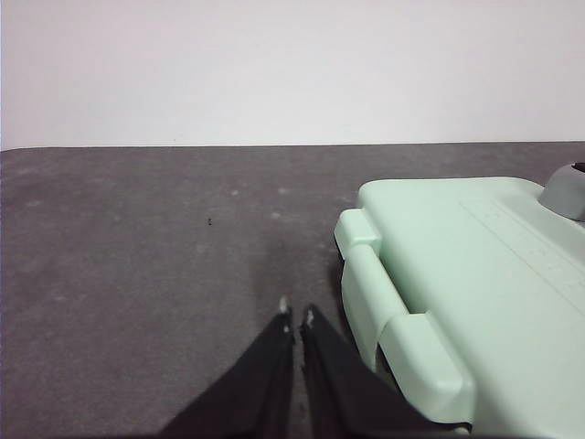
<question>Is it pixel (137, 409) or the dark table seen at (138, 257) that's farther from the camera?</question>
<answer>Of the two, pixel (137, 409) and the dark table seen at (138, 257), the farther is the dark table seen at (138, 257).</answer>
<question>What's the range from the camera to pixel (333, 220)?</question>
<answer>The camera sees pixel (333, 220) at a depth of 18.8 inches.</answer>
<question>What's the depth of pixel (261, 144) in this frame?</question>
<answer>Measured from the camera, pixel (261, 144) is 28.3 inches away.</answer>
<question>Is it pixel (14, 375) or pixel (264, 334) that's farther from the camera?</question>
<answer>Measured from the camera, the farther of pixel (14, 375) and pixel (264, 334) is pixel (14, 375).</answer>
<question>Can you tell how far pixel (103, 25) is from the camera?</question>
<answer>The camera is separated from pixel (103, 25) by 23.6 inches.</answer>
